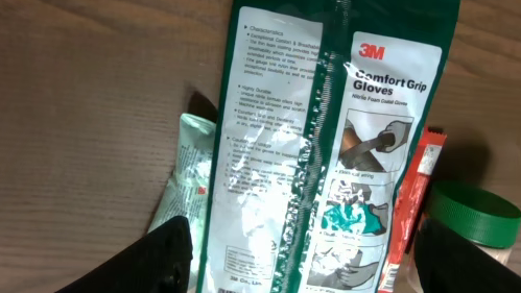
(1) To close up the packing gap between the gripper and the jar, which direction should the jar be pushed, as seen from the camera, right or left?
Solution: left
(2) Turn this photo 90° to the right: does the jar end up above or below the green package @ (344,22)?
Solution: below
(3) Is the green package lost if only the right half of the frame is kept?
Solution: no
